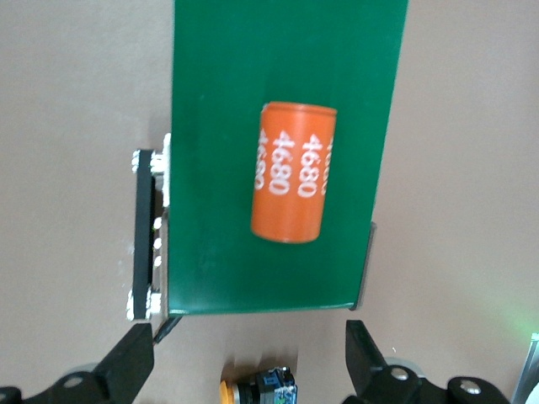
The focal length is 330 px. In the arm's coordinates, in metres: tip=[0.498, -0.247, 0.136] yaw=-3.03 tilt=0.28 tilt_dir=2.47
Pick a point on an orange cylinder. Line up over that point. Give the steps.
Orange cylinder: pixel (296, 130)
Spot straight below the gripper: (236, 263)
Error right in the picture ≈ 0.036 m
Error up in the picture ≈ 0.094 m
Picture right, in the arm's axes = (cos(yaw), sin(yaw)) = (cos(-3.03), sin(-3.03)) = (-0.994, -0.111)
Picture up, in the arm's axes = (-sin(yaw), cos(yaw)) = (0.111, -0.994)
Move = error right * picture right + error up * picture up = 0.036 * (-0.994, -0.111) + 0.094 * (0.111, -0.994) = (-0.025, -0.097) m
Target = tip + move = (0.498, -0.247) + (-0.025, -0.097) = (0.473, -0.344) m
Distance to move = sqrt((-0.025)^2 + (-0.097)^2) = 0.100 m
Lined up already (within 0.02 m)? 0.100 >= 0.02, so no
